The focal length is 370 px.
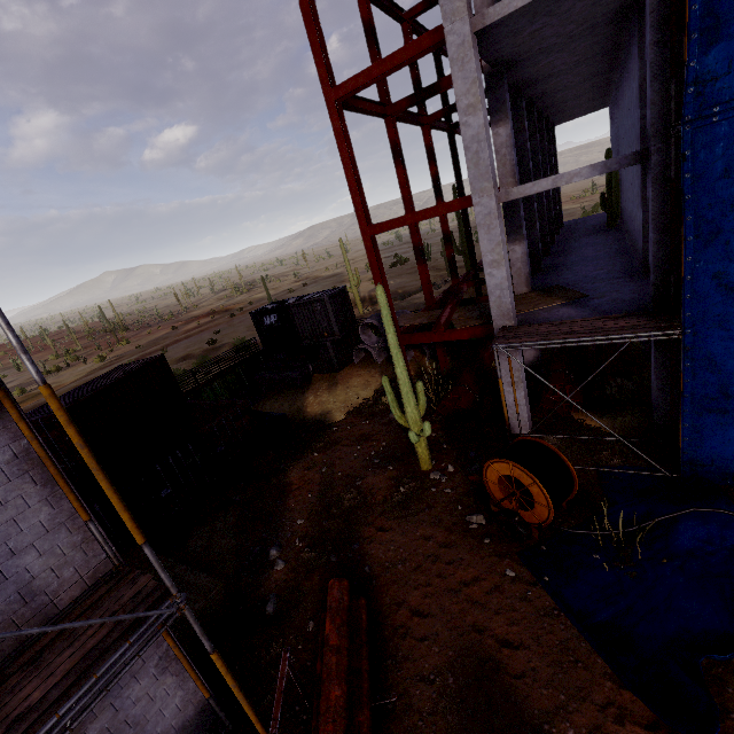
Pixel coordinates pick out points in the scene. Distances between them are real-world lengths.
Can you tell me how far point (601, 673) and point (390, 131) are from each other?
16909mm

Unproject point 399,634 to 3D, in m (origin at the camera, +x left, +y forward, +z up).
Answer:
(-0.68, 7.69, -5.61)

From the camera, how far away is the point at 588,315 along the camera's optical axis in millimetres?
10773

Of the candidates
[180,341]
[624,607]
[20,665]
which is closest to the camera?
[20,665]

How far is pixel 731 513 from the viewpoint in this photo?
7.70 meters

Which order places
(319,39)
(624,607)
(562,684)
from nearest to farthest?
(562,684) → (624,607) → (319,39)

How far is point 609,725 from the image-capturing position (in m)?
5.60

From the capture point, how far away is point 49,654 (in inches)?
168

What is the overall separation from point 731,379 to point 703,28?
6508mm

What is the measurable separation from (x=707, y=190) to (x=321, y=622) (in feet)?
37.3

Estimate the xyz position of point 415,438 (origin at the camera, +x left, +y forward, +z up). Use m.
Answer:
(-1.51, 11.37, -2.22)

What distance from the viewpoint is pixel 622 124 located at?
57.4ft

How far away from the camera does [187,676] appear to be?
6324mm

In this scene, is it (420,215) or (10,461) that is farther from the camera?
(420,215)

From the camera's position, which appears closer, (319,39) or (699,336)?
(699,336)

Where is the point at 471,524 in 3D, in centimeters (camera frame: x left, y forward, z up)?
(-278, 972, -418)

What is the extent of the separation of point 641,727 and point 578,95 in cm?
2691

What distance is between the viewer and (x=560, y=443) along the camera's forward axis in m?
11.8

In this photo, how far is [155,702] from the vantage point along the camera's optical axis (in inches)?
231

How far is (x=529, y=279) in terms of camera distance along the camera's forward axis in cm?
1423

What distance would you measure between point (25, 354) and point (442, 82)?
1494 centimetres

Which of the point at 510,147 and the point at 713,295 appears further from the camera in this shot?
the point at 510,147

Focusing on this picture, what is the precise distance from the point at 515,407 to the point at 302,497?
26.0 ft
